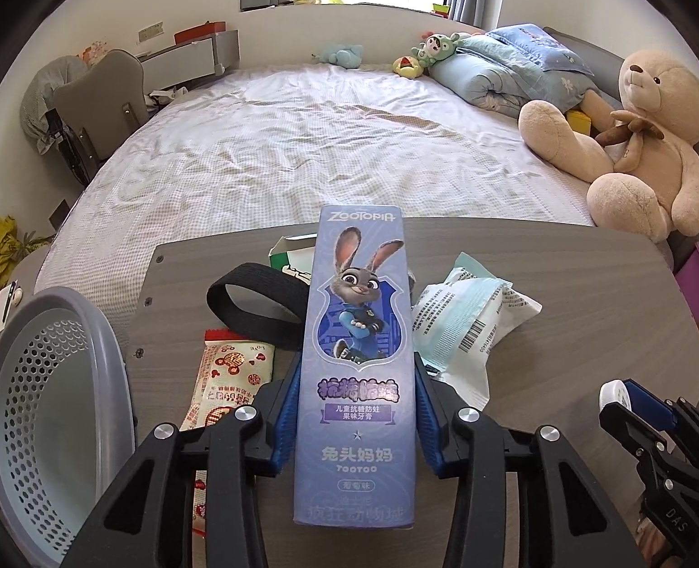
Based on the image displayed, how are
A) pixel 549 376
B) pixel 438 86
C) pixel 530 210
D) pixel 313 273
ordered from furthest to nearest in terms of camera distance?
pixel 438 86 > pixel 530 210 > pixel 549 376 > pixel 313 273

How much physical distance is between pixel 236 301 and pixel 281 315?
0.034 meters

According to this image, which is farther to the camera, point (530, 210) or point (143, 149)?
point (143, 149)

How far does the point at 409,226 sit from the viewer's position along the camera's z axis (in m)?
0.228

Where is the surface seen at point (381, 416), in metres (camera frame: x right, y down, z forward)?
(0.011, 0.047, 0.090)

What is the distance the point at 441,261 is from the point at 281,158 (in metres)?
0.393

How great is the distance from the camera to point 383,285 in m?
0.119

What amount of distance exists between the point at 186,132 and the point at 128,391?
723 mm

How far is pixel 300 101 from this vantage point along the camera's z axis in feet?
2.247

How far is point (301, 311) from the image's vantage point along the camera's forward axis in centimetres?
13.8

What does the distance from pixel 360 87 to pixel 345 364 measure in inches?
40.51

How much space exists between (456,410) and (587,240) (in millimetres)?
327

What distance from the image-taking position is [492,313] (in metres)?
0.138

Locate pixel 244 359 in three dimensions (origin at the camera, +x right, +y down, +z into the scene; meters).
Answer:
(-0.058, 0.041, 0.141)

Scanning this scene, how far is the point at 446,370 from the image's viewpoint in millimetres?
129

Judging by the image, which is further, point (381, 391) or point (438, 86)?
point (438, 86)

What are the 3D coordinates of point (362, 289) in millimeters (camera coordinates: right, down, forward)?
(5, 2, 118)

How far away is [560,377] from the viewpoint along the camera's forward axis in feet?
0.497

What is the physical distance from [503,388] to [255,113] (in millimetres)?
805

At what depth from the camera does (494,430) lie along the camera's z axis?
0.064 meters

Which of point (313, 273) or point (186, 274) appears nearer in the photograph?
point (313, 273)

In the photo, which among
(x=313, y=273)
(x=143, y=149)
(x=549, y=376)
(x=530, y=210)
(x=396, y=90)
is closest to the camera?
(x=313, y=273)

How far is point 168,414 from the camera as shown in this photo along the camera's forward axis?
12.9cm
